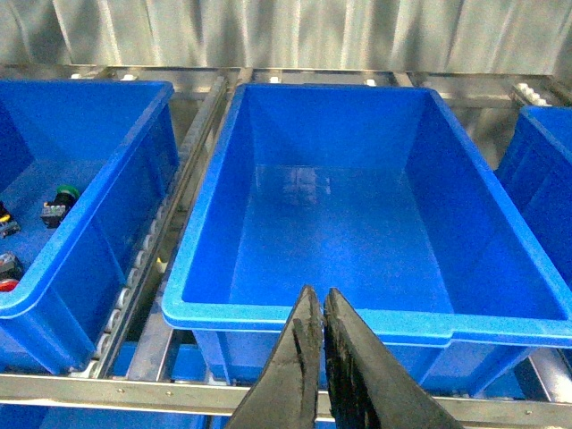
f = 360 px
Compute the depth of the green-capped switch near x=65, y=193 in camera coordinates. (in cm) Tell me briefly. The distance between the lens and the green-capped switch near x=65, y=193 is 62.3 cm.
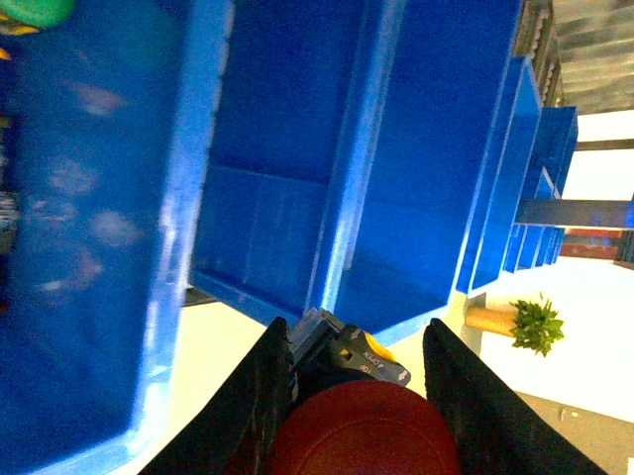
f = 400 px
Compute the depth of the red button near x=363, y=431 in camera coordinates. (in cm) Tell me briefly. The distance between the lens and the red button near x=363, y=431 is 6.5 cm.
